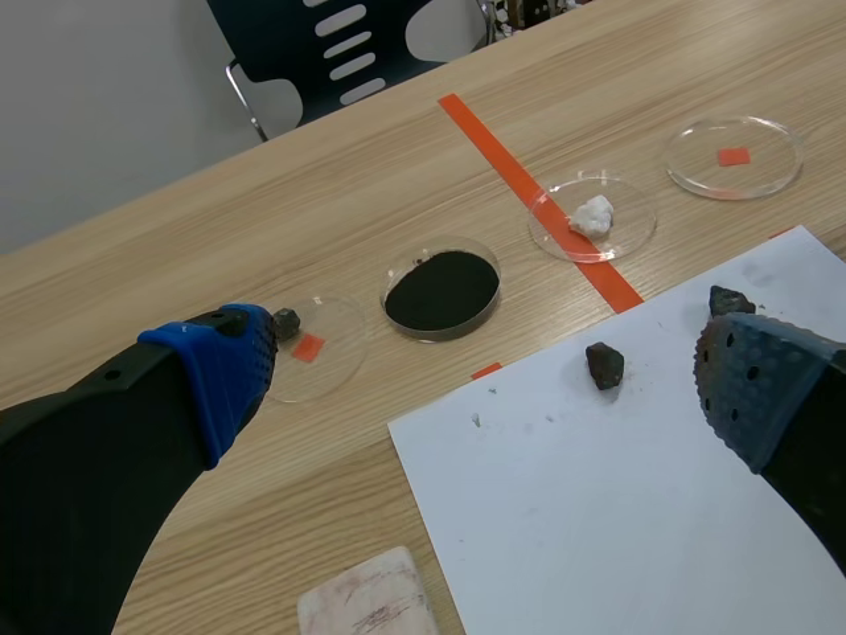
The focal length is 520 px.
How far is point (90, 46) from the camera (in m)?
0.840
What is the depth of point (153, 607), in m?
0.289
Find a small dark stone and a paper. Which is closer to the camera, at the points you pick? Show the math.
Small dark stone: at (606, 360), depth: about 29.7 cm
Paper: at (586, 512), depth: about 26.7 cm
Compare the depths: 26.7 < 29.7
Closer: paper
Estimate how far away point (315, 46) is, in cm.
100.0
